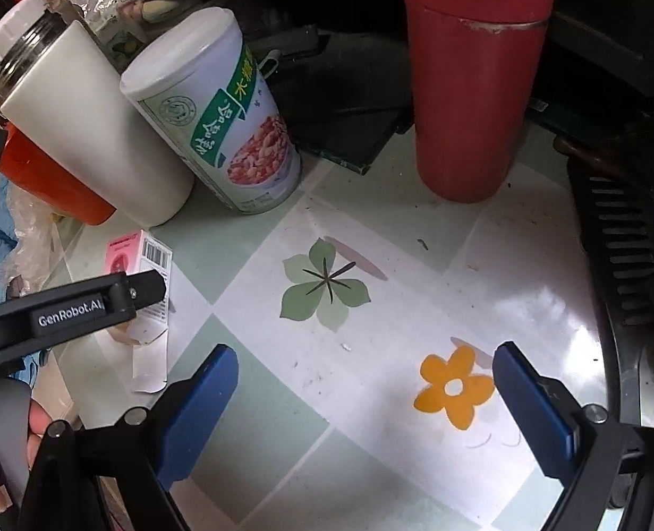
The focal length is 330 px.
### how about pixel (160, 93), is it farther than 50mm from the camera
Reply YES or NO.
YES.

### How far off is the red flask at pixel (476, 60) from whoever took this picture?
90mm.

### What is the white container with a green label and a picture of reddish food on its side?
It is a food tub with a white lid.

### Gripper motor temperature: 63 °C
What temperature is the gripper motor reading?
The gripper motor reads 63 °C.

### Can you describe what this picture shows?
A gripper with blue pads is held over a checked tabletop with a leaf and a flower design, with a food tub, a red cylinder, a white bottle and a small box around the edges.

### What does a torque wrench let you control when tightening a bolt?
How much turning force is applied

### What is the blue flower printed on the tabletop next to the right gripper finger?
The flower near the right gripper finger is orange-yellow, not blue.

